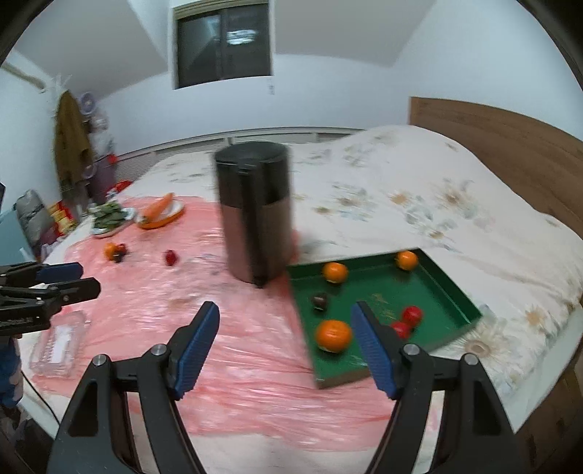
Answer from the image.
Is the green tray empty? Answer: No, it isn't.
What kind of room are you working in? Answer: It looks like a bedroom, with a bed that has a wooden headboard.
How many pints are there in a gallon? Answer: Eight pints.
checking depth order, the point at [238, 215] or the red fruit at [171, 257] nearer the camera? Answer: the point at [238, 215]
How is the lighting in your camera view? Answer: Bright and fairly even.
